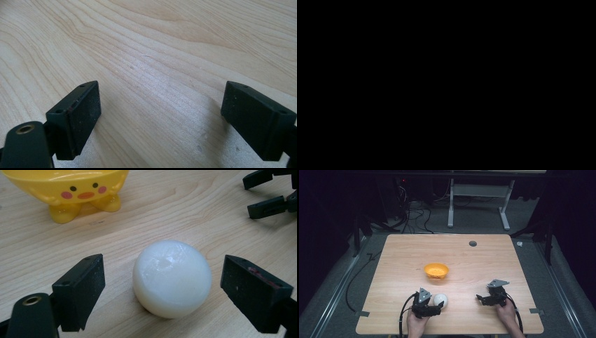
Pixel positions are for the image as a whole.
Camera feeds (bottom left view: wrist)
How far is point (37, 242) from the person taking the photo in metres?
0.16

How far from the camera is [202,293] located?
0.377 ft

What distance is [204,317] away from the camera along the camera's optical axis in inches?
5.42

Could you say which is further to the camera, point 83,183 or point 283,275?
point 283,275

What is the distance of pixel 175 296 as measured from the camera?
0.361 ft

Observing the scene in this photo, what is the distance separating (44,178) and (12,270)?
0.10 meters

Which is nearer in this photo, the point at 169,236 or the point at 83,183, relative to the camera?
the point at 83,183

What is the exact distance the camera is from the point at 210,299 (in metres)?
0.15

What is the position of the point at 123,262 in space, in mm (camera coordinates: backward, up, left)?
(-162, -9, 26)

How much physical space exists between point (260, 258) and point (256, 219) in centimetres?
7.4

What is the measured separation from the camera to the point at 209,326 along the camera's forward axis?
0.13 metres

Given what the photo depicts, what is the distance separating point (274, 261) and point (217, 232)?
0.249 ft

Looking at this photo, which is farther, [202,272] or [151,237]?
[151,237]

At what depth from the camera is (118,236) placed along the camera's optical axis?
18.1 centimetres

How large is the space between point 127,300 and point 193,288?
62mm

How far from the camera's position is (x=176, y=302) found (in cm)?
10.9

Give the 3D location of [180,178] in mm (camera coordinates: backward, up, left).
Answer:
(-272, 135, -60)

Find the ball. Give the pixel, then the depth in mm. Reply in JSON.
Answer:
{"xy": [173, 278], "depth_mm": 114}
